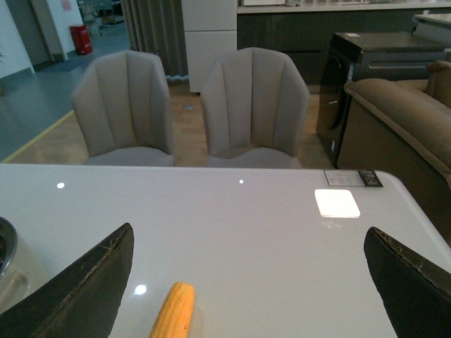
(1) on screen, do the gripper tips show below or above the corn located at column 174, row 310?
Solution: above
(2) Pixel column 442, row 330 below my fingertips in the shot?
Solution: yes
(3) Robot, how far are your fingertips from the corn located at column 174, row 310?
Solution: 33.4 cm
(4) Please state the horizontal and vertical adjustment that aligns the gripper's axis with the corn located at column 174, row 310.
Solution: 7.8 cm to the left and 28.4 cm down
